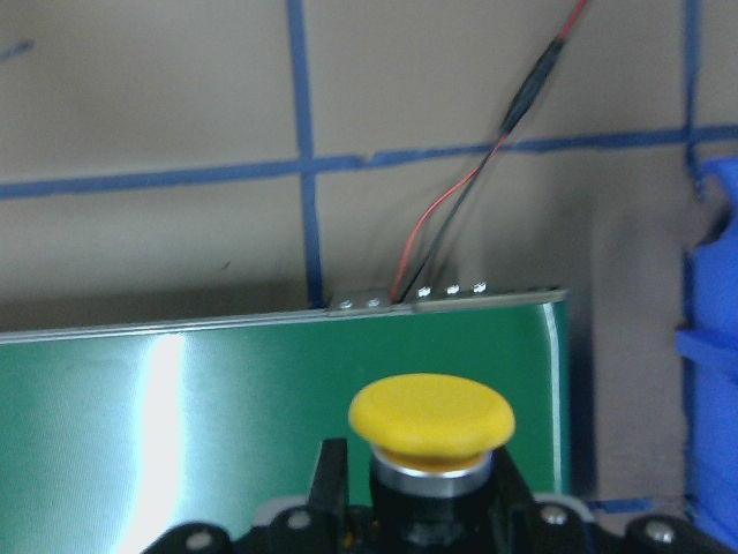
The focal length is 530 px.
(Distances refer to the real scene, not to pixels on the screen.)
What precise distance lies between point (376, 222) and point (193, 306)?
0.428 feet

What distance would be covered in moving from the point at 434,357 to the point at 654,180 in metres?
0.18

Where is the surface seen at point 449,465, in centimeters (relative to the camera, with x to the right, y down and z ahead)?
(1.8, 4.7, 13.0)

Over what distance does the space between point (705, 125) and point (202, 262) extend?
12.83 inches

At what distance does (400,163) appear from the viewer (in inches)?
13.08

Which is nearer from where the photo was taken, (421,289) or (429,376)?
(429,376)

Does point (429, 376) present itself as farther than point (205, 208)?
No

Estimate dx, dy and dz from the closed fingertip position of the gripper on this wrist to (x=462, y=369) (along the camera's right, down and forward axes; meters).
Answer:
(0.034, -0.010, 0.118)

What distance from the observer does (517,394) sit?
279 mm

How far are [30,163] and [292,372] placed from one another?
219 millimetres

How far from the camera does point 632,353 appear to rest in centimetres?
34.6

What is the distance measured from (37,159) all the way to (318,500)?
0.32 metres

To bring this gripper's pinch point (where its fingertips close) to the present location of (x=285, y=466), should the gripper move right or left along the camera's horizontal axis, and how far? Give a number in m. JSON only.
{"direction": "left", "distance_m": 0.059}

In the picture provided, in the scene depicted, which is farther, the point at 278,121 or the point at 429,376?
the point at 278,121

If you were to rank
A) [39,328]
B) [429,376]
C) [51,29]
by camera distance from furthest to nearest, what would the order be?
[39,328], [51,29], [429,376]

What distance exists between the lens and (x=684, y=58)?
322 mm

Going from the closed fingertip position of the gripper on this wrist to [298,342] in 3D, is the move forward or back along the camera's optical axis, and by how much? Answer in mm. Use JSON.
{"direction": "forward", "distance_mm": 115}

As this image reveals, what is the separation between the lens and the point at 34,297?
345 mm

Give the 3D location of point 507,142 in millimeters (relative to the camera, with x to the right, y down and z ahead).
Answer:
(82, -81, 330)

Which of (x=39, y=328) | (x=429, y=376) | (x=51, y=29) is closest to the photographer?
(x=429, y=376)

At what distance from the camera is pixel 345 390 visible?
0.915 feet

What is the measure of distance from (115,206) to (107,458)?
0.15 m

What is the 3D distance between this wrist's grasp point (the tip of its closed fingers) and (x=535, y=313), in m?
0.14

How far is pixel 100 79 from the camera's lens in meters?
0.33

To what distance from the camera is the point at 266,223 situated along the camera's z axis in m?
0.34

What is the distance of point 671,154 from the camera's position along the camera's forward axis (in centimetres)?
33.0

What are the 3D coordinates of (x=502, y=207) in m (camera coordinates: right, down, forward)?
(0.079, -0.042, 0.335)
